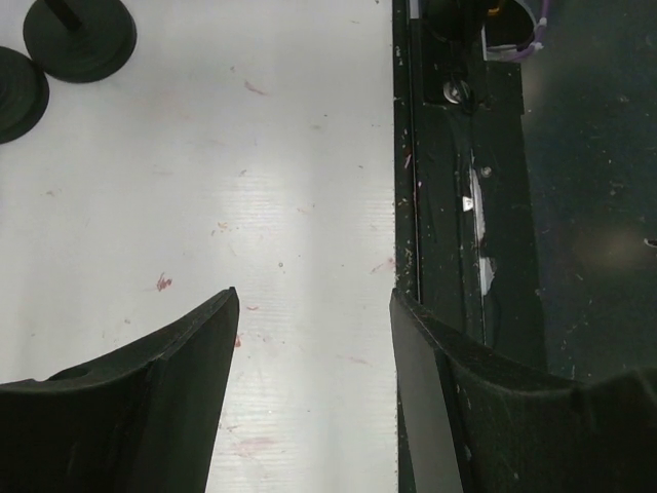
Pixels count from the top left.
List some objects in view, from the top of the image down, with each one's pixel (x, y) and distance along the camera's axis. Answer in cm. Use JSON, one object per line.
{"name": "black round disc", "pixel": [105, 40], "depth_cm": 43.5}
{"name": "black round disc", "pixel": [24, 86], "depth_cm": 42.0}

